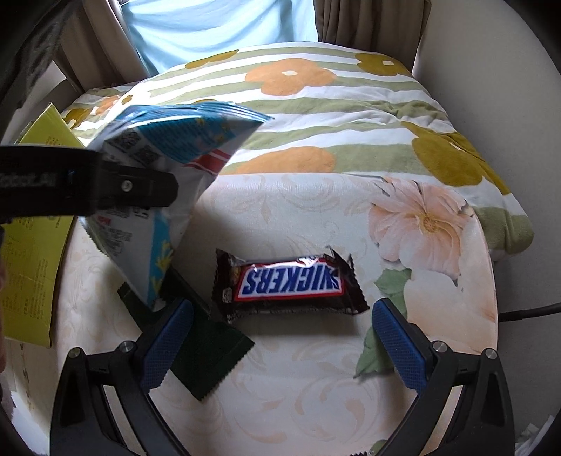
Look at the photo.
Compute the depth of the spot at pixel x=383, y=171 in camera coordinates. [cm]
29.9

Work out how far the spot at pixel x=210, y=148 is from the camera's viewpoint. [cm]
9.3

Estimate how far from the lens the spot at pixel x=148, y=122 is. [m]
0.074

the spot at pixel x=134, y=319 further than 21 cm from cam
No

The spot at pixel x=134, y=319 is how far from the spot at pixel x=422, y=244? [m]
0.202

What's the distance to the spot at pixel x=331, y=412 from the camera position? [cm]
8.9

